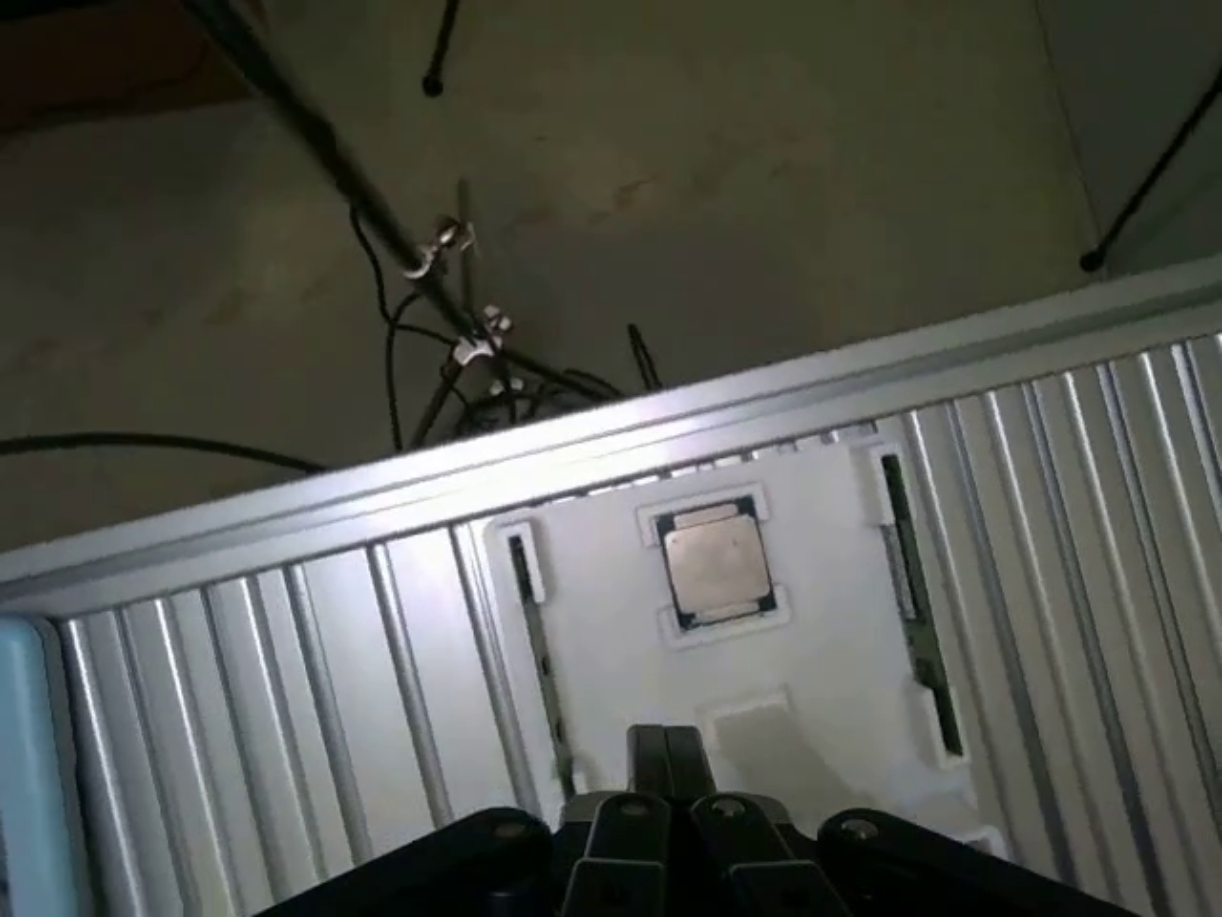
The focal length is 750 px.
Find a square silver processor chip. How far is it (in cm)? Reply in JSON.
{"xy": [711, 543], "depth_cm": 33.2}
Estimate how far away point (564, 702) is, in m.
0.34
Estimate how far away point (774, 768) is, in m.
0.34
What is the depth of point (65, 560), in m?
0.34
